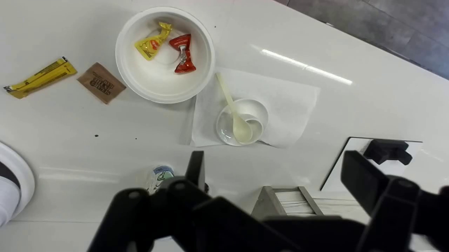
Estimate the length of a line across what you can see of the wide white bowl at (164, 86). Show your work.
Real span ≈ 15.2 cm
Opposite edges: (120, 73), (210, 37)
Apparent span = sqrt((210 - 120)^2 + (73 - 37)^2) = 97 px
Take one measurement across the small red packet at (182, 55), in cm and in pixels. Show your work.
Real span ≈ 6.2 cm
Opposite edges: (179, 36), (185, 72)
Apparent span = sqrt((185 - 179)^2 + (72 - 36)^2) = 36 px
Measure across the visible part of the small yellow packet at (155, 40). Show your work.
Real span ≈ 6.8 cm
Opposite edges: (140, 53), (171, 27)
Apparent span = sqrt((171 - 140)^2 + (53 - 27)^2) = 40 px
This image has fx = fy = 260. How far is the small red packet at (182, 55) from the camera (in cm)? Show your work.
Depth = focal length * real span / apparent span = 260 * 6.2 / 36 = 44.8 cm
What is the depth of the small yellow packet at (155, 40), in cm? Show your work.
Depth = focal length * real span / apparent span = 260 * 6.8 / 40 = 44.2 cm
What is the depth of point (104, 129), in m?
0.50
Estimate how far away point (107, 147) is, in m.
0.53
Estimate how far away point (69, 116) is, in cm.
47.3
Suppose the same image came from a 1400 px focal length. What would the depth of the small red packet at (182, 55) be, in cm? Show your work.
Depth = focal length * real span / apparent span = 1400 * 6.2 / 36 = 241.1 cm
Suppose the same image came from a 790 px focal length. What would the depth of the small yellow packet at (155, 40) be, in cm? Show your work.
Depth = focal length * real span / apparent span = 790 * 6.8 / 40 = 134.3 cm
